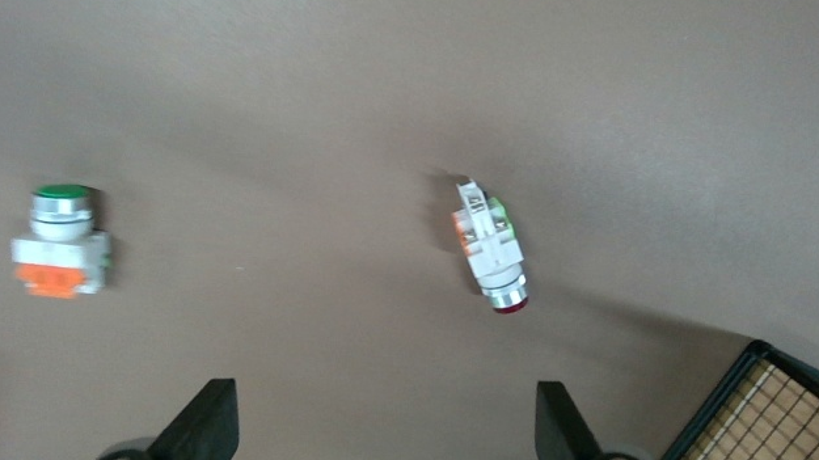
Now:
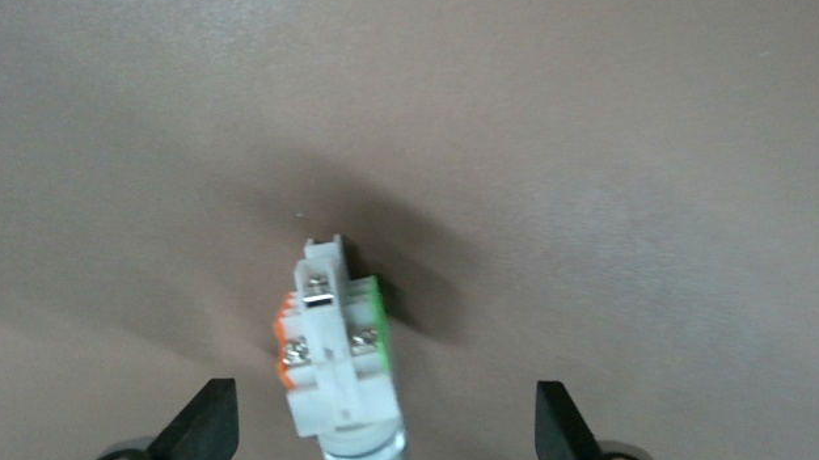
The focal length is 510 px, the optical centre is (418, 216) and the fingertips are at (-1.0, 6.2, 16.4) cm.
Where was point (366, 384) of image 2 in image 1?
[505, 246]
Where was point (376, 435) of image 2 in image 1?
[511, 275]
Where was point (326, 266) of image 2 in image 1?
[476, 193]
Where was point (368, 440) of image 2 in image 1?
[507, 278]
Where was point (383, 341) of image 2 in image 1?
[511, 224]
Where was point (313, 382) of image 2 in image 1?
[480, 249]
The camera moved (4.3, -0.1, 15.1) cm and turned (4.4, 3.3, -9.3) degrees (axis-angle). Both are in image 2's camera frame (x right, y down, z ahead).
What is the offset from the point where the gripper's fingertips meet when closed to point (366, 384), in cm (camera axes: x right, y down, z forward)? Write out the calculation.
Match in image 1: (505, 246)
Lens distortion: small
Without the rotation = (505, 246) rotated by (-4.4, -3.3, 9.3) degrees = (467, 296)
Disparity in x = 467 - 366 = 101 px
Pixels from centre = 467 - 418 = 49 px
Depth = (focal length * move right - pixels from centre * move ahead) / disparity = (510 * 4.3 - 49 * 15.1) / 101 = (2193 - 739.9) / 101 = 1453.1 / 101 = 14.4 cm
Right of the camera = (x - centre x) * depth / focal length = (366 - 418) * 14.4 / 510 = -1.5 cm
Down from the camera = (y - centre y) * depth / focal length = (384 - 216) * 14.4 / 510 = 4.7 cm
From the fingertips = (right, down, depth) - fingertips = (-1.5, 4.7, 14.4) - (-1.0, 6.2, 16.4) = (-0.5, -1.5, -2.0) cm
If I closed now, would that point be between the fingertips? maybe
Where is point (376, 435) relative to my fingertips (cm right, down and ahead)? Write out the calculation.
Match in image 1: (511, 275)
Lens distortion: small
Without the rotation = (511, 275) rotated by (-4.4, -3.3, 9.3) degrees = (468, 326)
Disparity in y = 326 - 435 = -109 px
Pixels from centre = 326 - 216 = 110 px
Depth = (focal length * move down - pixels from centre * move ahead) / disparity = (510 * (-0.1) - 110 * 15.1) / (-109) = (-51 - 1661) / (-109) = -1712 / (-109) = 15.7 cm
Right of the camera = (x - centre x) * depth / focal length = (376 - 418) * 15.7 / 510 = -1.3 cm
Down from the camera = (y - centre y) * depth / focal length = (435 - 216) * 15.7 / 510 = 6.7 cm
From the fingertips = (right, down, depth) - fingertips = (-1.3, 6.7, 15.7) - (-1.0, 6.2, 16.4) = (-0.3, 0.5, -0.7) cm
If I closed now, would that point be between the fingertips? yes
